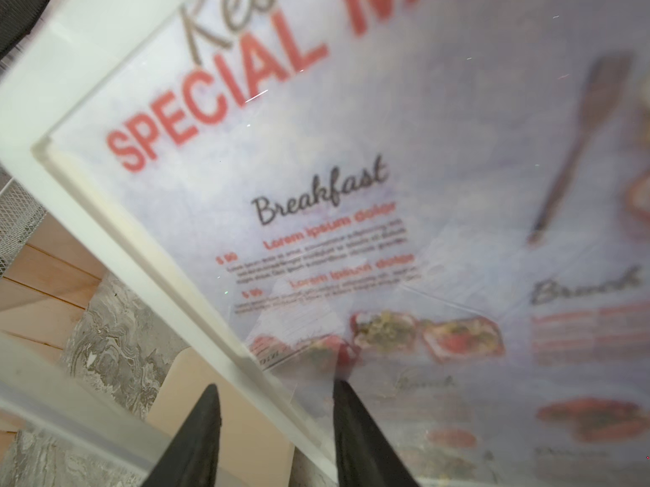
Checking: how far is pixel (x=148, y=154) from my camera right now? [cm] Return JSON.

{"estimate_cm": 5.4}

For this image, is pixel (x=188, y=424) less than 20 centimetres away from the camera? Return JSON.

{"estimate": true}

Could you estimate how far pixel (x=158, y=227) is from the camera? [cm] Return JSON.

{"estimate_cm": 6.4}

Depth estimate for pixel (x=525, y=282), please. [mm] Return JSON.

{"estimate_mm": 72}

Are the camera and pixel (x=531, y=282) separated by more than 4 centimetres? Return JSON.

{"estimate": true}

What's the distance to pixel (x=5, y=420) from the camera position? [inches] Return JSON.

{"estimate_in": 13.9}

